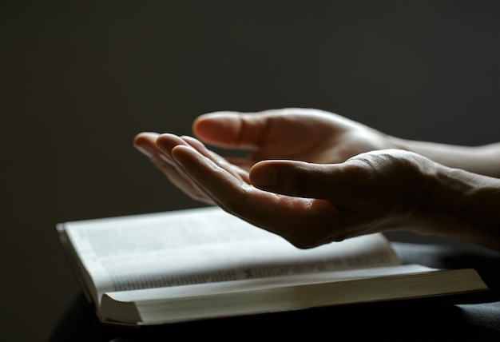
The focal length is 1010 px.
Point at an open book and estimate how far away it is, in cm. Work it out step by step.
Pixel: (233, 268)
Edge pixels: (70, 259), (482, 281)
Span in the image = sqrt((482 - 70)^2 + (281 - 259)^2) = 413 px
Actual span: about 25.0 cm
Distance = focal length * actual span / span in the image = 1010 * 25.0 / 413 = 61.1 cm
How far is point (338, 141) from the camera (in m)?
0.724
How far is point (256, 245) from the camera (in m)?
0.665
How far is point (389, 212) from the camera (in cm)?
57.4
